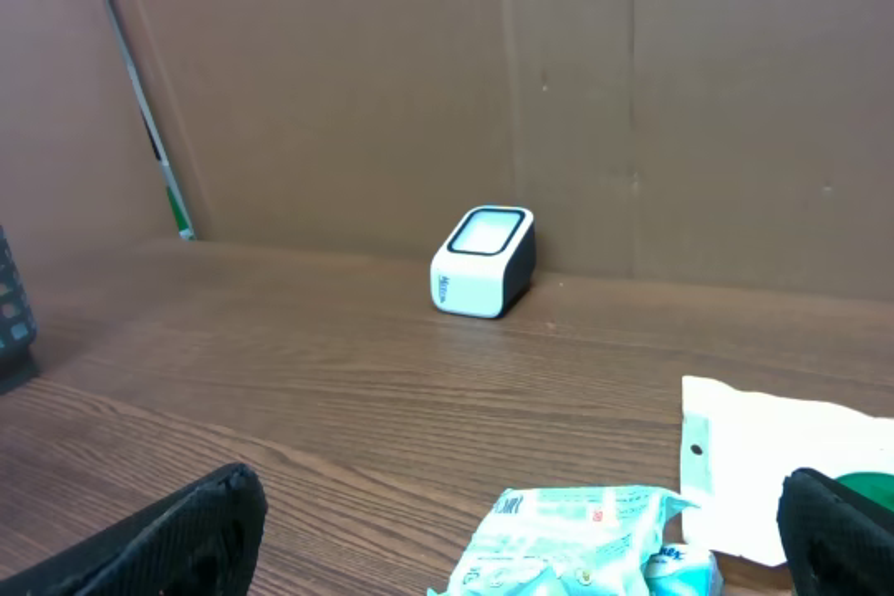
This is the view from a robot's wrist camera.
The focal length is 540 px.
Going 20cm along the direction the fingers point: short of the teal packet seen at (565,540) still?
no

How far do the fingertips need to slide left or right to match up with the teal packet seen at (565,540)?
1.9cm right

In this camera frame, is the teal packet seen at (565,540) above or below where the gripper is pointing, i.e. should it move up or down?
down

